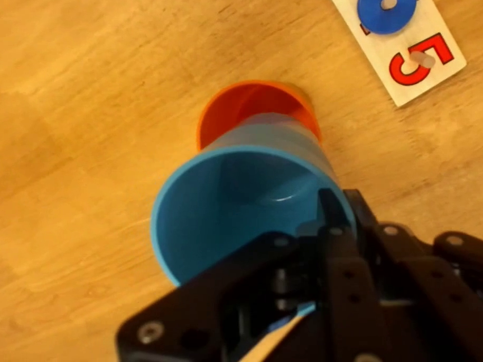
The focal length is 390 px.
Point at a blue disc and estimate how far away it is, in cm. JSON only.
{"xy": [383, 21], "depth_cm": 26.0}
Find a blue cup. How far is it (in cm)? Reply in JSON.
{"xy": [238, 194], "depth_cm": 22.8}
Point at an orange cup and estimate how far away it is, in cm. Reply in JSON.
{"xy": [228, 107], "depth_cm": 25.1}
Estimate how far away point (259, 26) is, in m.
0.29
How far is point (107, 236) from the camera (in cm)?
37.8
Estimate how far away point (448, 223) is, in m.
0.32
